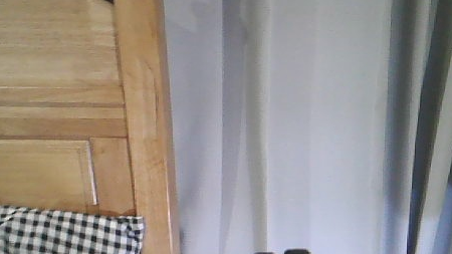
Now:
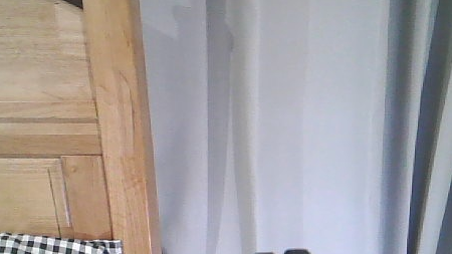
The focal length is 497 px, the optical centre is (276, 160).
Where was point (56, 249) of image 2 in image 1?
[84, 224]
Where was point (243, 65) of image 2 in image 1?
[256, 56]
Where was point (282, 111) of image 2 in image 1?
[292, 100]
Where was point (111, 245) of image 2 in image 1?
[134, 221]
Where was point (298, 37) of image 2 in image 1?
[307, 31]
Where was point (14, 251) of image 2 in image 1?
[46, 225]
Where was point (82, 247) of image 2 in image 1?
[108, 222]
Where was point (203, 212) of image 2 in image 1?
[217, 194]
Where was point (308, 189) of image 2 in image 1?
[316, 173]
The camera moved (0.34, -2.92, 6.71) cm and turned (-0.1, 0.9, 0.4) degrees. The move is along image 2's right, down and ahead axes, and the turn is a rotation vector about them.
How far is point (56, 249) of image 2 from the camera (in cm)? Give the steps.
Same point in image 1: (84, 224)
Lens distortion: small
With the camera's turn undone = (84, 224) rotated by (0.1, -0.9, -0.4) degrees = (75, 225)
Disparity in y = 225 - 249 = -24 px
Pixels from centre = 225 - 160 = 65 px
Depth = (focal length × move down - pixels from centre × move ahead) / disparity = (497 × (-2.92) - 65 × 6.71) / (-24) = (-1451.24 - 436.15) / (-24) = -1887.39 / (-24) = 78.6 cm
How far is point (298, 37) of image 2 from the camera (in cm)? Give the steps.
Same point in image 1: (307, 31)
Lens distortion: small
With the camera's turn undone = (307, 31) rotated by (0.1, -0.9, -0.4) degrees = (298, 30)
Disparity in y = 30 - 37 = -7 px, too small to triangulate
Estimated depth ≈ 80.9 cm
